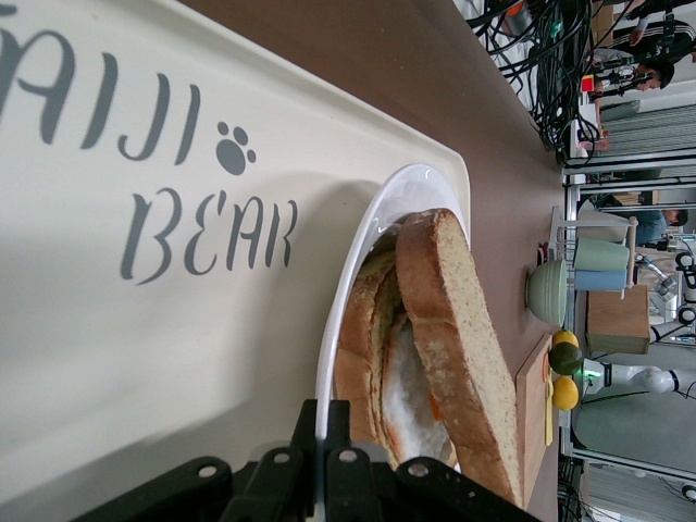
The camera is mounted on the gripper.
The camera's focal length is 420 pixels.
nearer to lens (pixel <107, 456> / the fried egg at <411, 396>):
pixel <107, 456>
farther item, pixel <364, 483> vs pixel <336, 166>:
pixel <336, 166>
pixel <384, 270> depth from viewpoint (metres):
0.193
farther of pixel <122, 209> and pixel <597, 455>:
pixel <597, 455>
